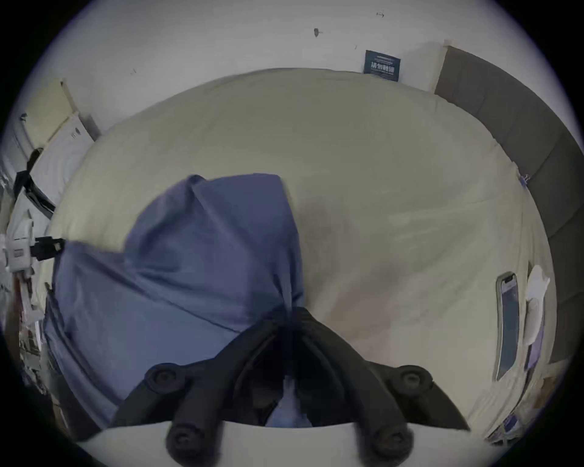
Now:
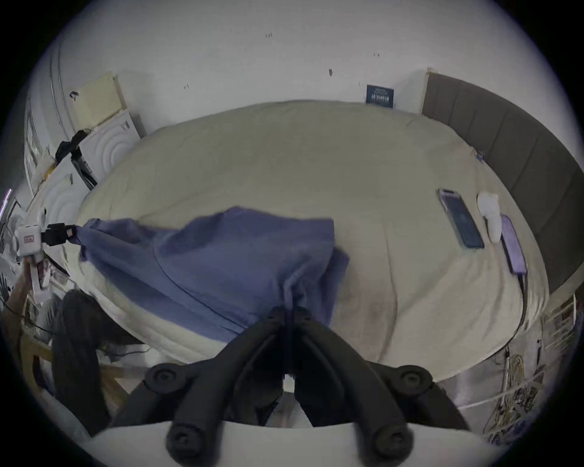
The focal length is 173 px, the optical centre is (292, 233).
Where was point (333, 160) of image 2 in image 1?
[327, 227]
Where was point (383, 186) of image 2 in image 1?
[430, 314]
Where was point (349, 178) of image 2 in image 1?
[366, 305]
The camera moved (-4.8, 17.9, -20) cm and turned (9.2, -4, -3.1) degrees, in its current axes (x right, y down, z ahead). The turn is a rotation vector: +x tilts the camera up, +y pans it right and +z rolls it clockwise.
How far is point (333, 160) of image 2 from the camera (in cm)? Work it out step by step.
Same point in image 1: (327, 227)
Lens distortion: too large to triangulate
Depth ≈ 34.3 cm
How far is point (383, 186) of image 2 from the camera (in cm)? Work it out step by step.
Same point in image 1: (430, 314)
Lens distortion: too large to triangulate
Depth ≈ 28.4 cm
